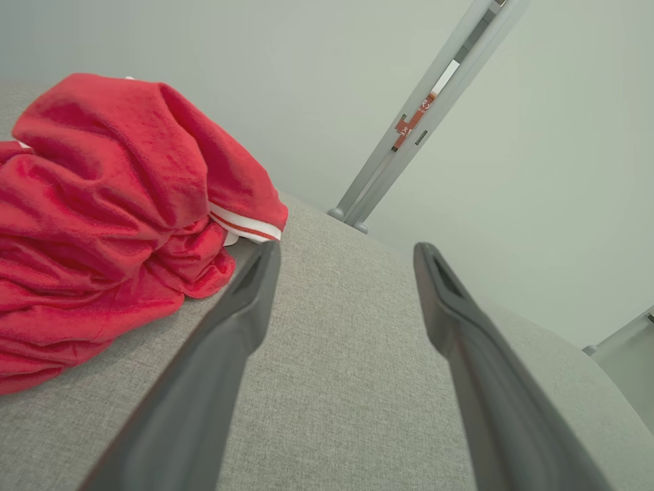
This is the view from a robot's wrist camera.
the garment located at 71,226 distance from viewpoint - 0.144 meters
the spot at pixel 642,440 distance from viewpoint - 0.467 meters
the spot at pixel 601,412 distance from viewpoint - 0.449 meters
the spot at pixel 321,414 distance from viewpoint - 0.230 meters
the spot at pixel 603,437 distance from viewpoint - 0.403 meters
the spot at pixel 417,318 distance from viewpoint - 0.372 meters
